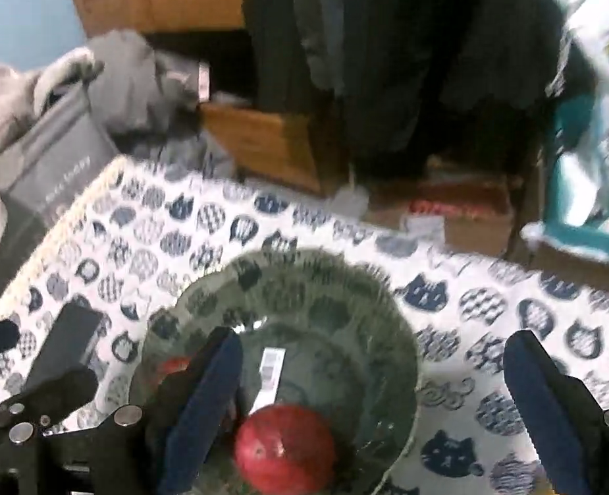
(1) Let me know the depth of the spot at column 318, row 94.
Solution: Close to 60.2cm.
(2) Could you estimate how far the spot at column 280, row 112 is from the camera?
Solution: I'd say 63.8cm.
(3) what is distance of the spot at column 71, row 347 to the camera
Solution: 39.9cm or so.
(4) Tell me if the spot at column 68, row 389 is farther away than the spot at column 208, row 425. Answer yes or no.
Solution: Yes
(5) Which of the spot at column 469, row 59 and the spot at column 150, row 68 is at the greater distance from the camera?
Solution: Farther: the spot at column 150, row 68
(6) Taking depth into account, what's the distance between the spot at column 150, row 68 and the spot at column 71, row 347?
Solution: That's roughly 59.6cm.
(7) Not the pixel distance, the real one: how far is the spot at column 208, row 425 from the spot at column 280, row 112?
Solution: Straight line: 60.8cm.
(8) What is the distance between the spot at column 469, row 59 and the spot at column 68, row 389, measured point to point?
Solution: It's about 57.2cm.
